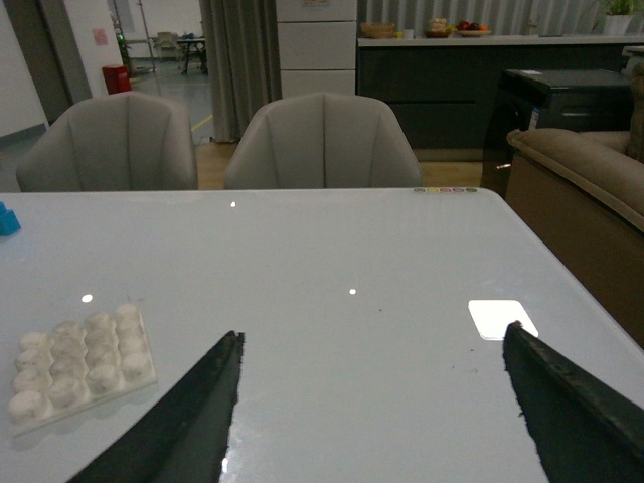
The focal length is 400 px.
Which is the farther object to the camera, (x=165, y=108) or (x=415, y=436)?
(x=165, y=108)

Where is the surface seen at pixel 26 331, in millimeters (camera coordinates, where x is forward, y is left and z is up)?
(498, 372, -107)

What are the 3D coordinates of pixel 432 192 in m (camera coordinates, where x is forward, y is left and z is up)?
(0.859, -0.235, 0.115)

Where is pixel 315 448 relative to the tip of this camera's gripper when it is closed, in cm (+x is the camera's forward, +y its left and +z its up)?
(26.2, 1.4, -16.1)

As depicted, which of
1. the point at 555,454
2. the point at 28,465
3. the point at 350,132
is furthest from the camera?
the point at 350,132

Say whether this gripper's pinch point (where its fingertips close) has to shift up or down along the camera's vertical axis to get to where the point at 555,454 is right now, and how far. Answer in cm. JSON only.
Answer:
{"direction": "down", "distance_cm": 1.9}

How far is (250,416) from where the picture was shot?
1.282 ft

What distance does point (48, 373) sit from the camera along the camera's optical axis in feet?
1.333

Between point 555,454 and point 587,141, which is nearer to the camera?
point 555,454

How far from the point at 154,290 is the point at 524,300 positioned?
0.519 metres

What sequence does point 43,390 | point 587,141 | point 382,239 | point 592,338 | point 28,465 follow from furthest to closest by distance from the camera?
point 587,141
point 382,239
point 592,338
point 43,390
point 28,465

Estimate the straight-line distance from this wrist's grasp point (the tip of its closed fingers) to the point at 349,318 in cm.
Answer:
42.3

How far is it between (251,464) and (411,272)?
357 mm

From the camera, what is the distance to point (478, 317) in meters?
0.514

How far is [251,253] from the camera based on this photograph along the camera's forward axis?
664mm

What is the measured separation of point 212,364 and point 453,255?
24.01 inches

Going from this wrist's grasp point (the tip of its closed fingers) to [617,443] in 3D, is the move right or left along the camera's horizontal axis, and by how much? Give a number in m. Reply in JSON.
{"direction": "right", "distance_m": 0.040}

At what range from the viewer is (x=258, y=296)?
56.1 cm

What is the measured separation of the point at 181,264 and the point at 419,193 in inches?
19.80

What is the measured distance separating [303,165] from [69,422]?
0.754m

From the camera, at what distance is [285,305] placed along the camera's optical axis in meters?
0.542

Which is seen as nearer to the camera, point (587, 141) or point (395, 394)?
point (395, 394)

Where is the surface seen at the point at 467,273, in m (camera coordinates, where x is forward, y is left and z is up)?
(0.601, -0.217, -0.040)

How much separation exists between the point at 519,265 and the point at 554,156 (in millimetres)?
988

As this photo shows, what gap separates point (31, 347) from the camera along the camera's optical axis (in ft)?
1.425

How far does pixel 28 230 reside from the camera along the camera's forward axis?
0.740 m

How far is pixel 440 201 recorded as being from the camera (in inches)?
32.33
